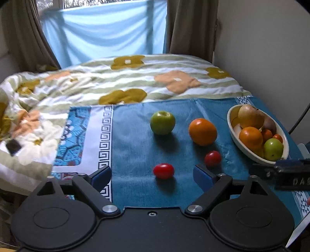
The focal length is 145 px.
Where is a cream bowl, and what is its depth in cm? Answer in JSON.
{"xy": [234, 134], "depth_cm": 27.2}
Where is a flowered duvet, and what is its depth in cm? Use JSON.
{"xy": [116, 83], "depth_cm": 83.0}
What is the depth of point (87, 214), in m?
0.054
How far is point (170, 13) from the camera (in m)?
1.024
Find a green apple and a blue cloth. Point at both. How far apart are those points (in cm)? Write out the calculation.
Green apple: pixel (163, 122), depth ~ 28.3 cm
Blue cloth: pixel (136, 136), depth ~ 31.0 cm
Gap across the image ~ 6.2 cm
Depth gap = 31.0 - 28.3 = 2.7 cm
Straight-line distance = sqrt(gap across the image**2 + depth gap**2) = sqrt(6.2**2 + 2.7**2) = 6.8 cm
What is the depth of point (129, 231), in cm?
4.8
